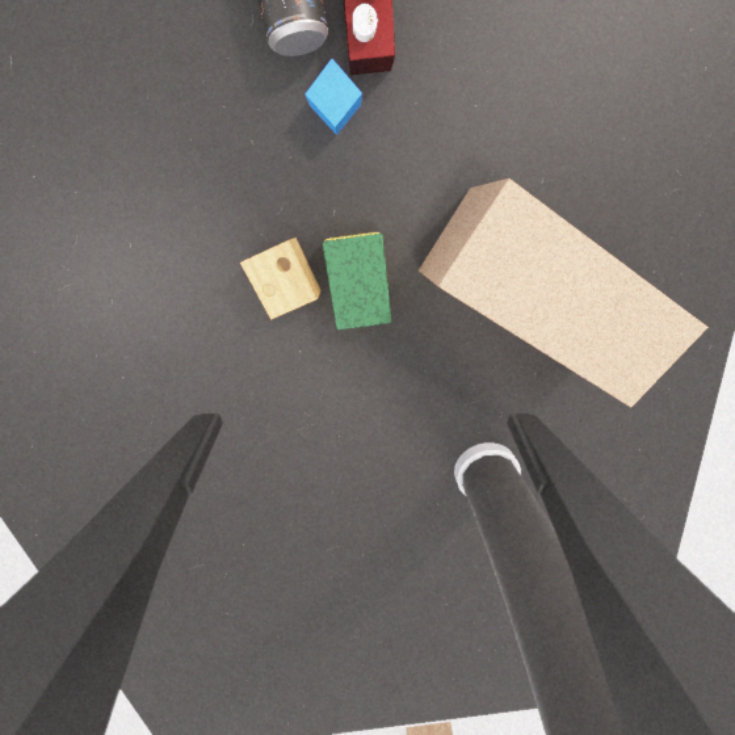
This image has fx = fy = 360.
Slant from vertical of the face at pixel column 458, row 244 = 1°
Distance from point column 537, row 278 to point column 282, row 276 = 242 mm
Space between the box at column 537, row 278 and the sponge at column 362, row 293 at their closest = 40 mm
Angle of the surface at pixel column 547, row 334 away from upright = 90°
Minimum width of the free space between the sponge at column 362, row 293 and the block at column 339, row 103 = 96 mm
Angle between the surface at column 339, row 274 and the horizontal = 0°
